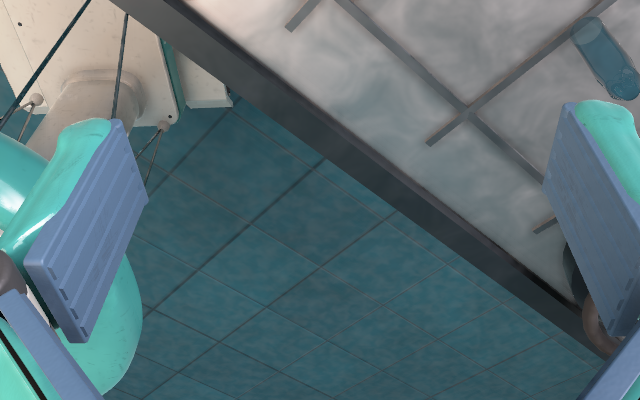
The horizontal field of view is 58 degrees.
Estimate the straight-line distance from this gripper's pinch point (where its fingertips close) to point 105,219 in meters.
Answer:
0.054

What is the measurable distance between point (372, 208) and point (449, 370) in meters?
0.957

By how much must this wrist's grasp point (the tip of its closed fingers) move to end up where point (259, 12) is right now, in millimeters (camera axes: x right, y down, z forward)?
(-56, -149, 359)

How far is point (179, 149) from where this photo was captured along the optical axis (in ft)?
5.430

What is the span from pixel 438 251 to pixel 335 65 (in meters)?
1.458

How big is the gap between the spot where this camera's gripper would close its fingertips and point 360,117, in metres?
0.434

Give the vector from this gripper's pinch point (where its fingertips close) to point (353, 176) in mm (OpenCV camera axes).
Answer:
(30, -13, 457)

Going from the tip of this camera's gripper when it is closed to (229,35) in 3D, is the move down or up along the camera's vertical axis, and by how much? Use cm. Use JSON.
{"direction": "up", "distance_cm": 13.3}

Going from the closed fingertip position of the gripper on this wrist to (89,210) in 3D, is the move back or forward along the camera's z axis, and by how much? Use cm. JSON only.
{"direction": "back", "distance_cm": 2.2}

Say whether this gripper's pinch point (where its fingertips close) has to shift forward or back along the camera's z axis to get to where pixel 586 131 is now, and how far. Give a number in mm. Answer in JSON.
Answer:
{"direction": "back", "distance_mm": 20}

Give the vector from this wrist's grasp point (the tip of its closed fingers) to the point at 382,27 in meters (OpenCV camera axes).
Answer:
(0.049, -0.138, 0.365)

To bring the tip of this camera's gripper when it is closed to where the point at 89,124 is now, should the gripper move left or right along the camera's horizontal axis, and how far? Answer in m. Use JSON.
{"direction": "left", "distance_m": 0.055}

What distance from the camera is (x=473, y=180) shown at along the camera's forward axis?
2.005 ft

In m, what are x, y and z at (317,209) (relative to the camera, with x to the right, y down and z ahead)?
(-0.008, 0.029, 1.795)

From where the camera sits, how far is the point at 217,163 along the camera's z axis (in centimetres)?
168.5

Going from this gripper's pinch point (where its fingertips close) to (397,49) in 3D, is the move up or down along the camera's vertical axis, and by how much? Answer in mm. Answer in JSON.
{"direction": "up", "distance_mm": 121}

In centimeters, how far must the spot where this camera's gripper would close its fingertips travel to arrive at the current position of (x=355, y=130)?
44.2

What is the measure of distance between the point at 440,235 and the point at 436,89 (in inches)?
7.14

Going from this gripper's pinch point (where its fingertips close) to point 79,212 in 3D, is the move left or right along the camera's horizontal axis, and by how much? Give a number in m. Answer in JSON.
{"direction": "left", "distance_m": 0.050}

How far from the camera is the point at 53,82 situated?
1.270 meters
